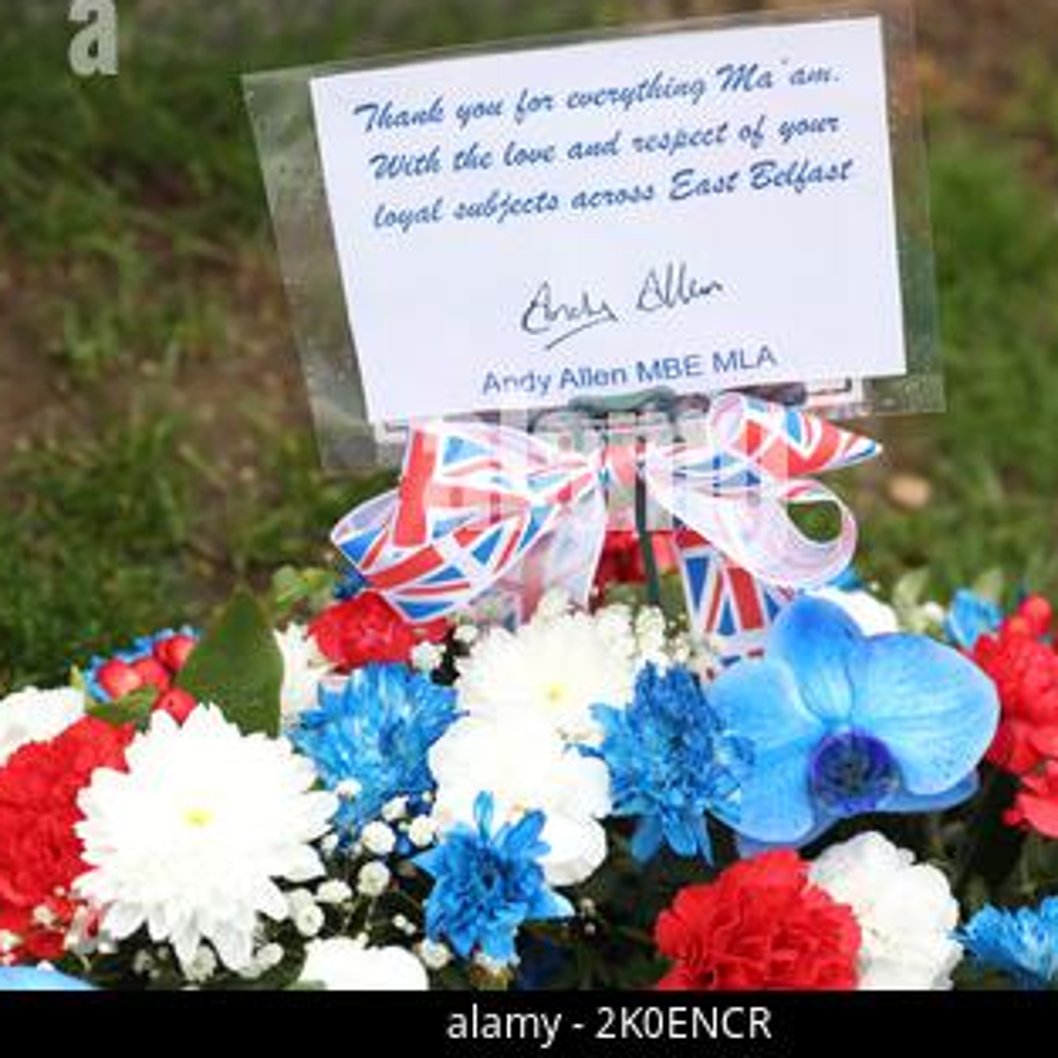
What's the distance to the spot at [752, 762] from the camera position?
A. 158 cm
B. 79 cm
B. 79 cm
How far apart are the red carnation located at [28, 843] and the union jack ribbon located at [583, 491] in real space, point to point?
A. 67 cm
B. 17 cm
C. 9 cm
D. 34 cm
B. 17 cm
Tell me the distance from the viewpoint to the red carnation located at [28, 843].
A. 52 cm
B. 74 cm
B. 74 cm
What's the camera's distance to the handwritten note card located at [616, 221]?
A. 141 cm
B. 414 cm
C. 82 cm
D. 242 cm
C. 82 cm
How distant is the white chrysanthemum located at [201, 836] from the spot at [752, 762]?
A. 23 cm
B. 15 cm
B. 15 cm
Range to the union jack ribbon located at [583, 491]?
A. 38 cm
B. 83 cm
B. 83 cm
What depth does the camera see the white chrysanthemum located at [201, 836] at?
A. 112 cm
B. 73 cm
B. 73 cm
